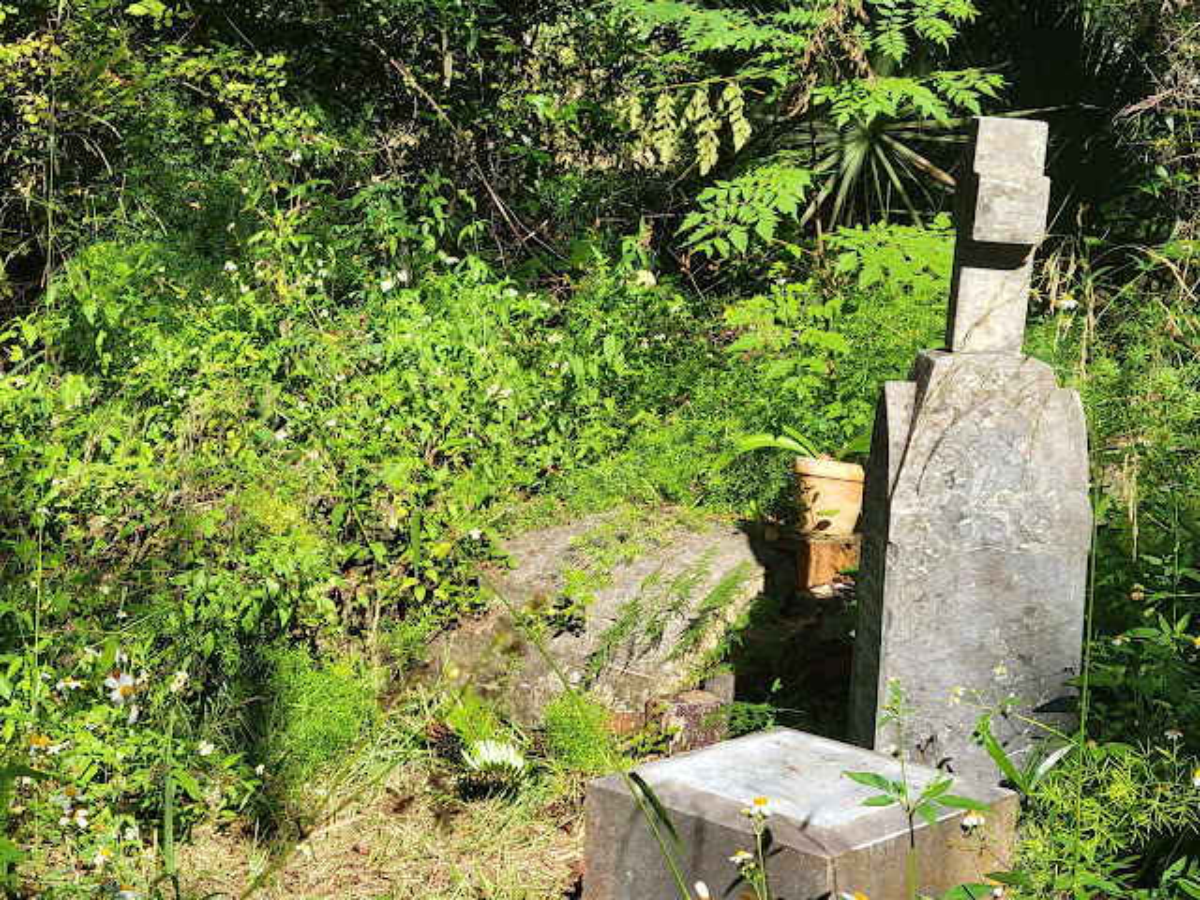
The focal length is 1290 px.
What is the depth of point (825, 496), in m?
4.984
